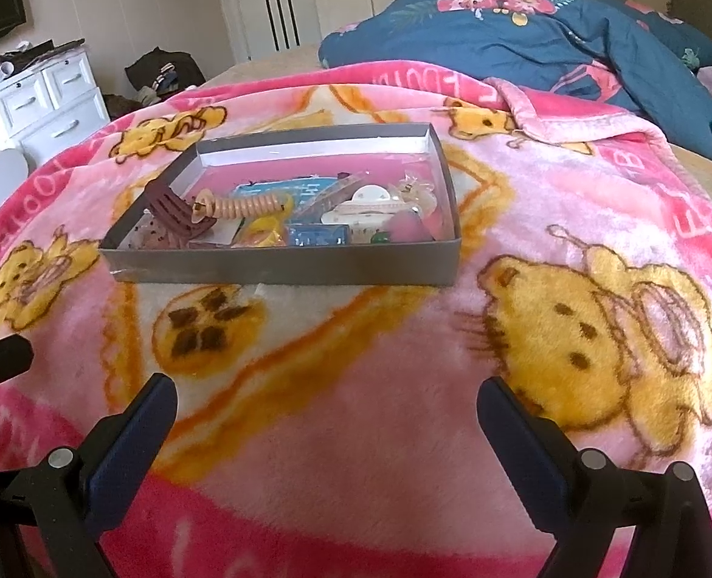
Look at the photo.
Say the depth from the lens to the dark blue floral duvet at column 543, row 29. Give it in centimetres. The camera is 44.7 cm from the dark blue floral duvet at column 543, row 29.
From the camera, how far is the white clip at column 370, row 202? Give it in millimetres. I'd say 293 mm.
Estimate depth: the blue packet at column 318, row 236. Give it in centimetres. The blue packet at column 318, row 236 sits about 26.1 cm away.
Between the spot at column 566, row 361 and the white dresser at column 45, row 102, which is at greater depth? That would be the white dresser at column 45, row 102.
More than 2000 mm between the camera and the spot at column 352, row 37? No.
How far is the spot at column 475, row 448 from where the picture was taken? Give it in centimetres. Depth: 16.6 cm.
